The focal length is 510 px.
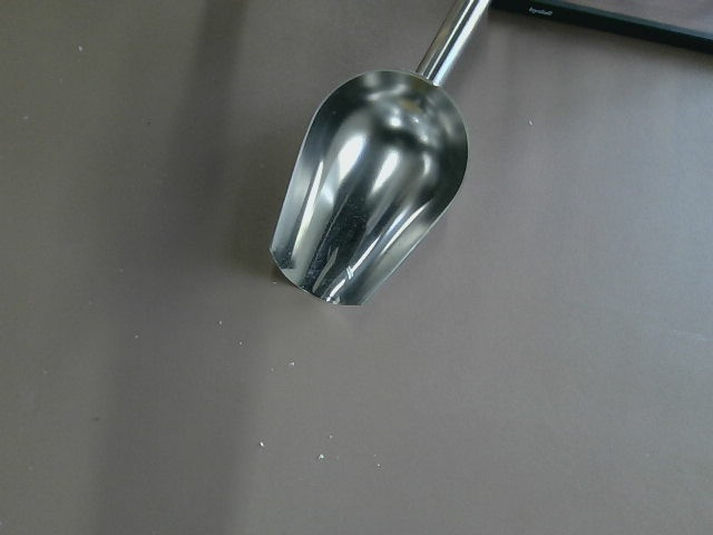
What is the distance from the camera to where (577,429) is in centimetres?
34.8

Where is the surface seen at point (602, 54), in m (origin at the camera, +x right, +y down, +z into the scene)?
(0.168, -0.146, 0.354)

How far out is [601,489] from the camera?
34.9 cm

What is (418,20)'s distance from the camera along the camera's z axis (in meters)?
0.347

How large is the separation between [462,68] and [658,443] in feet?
0.946

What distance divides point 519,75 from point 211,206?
0.226 meters

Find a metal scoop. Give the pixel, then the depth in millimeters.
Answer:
(373, 190), 320 millimeters

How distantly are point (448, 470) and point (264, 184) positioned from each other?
22.6 centimetres

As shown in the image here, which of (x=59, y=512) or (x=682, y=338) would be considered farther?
(x=682, y=338)

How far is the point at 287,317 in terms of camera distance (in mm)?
339

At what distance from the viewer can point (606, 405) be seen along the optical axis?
350mm

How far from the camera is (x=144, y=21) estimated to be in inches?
13.24

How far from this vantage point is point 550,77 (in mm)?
351

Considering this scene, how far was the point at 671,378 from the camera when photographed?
1.157 feet

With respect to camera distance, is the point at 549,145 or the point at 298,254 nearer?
the point at 298,254

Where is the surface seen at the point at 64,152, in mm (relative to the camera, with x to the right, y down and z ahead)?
(-190, -73, 332)

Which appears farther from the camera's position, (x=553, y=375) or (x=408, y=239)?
(x=553, y=375)

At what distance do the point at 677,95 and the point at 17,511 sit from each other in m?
0.519
